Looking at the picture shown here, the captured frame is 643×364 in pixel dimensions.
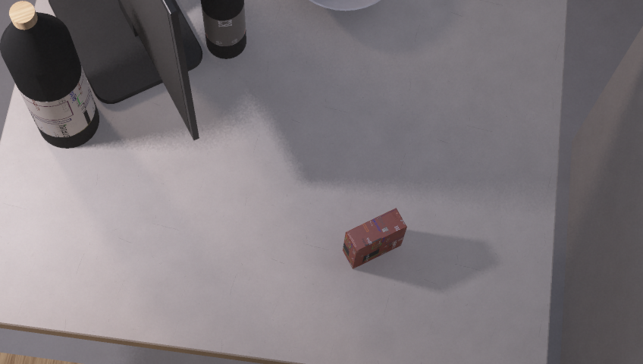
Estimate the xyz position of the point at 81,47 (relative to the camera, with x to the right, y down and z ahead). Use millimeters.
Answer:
(-353, -198, 1639)

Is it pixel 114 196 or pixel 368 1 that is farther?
pixel 368 1

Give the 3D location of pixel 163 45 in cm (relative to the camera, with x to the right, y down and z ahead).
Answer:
(-18.6, -16.1, 131.0)

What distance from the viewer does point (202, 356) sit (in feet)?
7.280

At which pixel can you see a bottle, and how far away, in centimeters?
[49,76], 138.6 centimeters

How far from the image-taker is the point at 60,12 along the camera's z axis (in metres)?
1.658

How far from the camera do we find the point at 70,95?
1458 mm

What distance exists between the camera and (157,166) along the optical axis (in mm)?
1586

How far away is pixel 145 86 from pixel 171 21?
1.525 ft

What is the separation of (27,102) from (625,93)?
107.5 centimetres

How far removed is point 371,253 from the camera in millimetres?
1513

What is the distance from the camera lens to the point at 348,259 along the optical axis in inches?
60.60

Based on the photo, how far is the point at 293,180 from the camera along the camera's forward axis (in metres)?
1.586

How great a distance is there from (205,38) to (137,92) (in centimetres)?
12.7

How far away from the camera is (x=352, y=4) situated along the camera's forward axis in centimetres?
167.6

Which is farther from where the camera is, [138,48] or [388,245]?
[138,48]

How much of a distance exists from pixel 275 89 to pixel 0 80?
3.313ft
